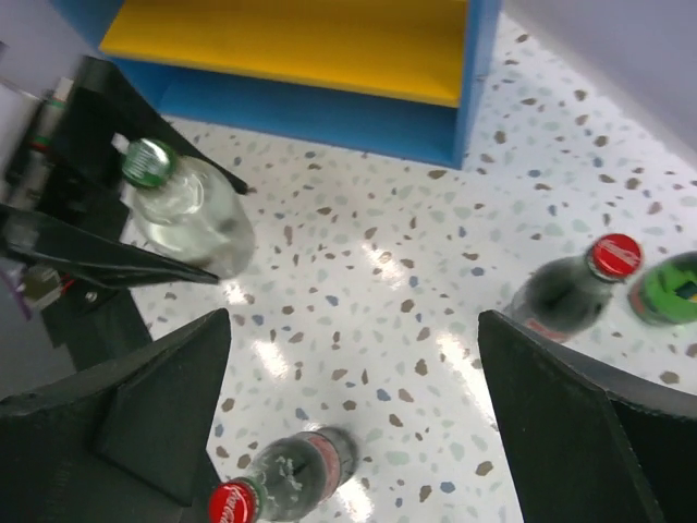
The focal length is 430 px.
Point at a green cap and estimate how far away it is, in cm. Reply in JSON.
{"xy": [150, 160], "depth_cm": 21.2}
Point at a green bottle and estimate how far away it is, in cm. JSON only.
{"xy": [664, 294], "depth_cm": 42.5}
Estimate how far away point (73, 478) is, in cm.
6.8
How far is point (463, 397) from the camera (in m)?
0.50
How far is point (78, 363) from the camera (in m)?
0.58
